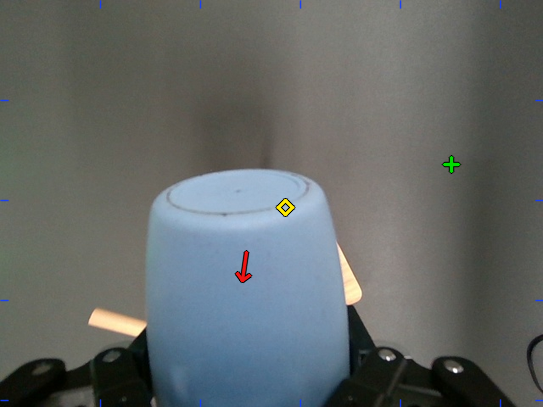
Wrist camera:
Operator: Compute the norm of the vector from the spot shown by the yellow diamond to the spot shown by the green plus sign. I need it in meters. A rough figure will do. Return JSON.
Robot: {"answer_m": 0.36}
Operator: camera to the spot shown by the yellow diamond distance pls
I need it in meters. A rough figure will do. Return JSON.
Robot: {"answer_m": 0.12}
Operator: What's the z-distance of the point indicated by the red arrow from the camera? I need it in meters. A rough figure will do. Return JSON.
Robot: {"answer_m": 0.11}
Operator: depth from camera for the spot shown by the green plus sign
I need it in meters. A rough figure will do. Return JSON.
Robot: {"answer_m": 0.40}
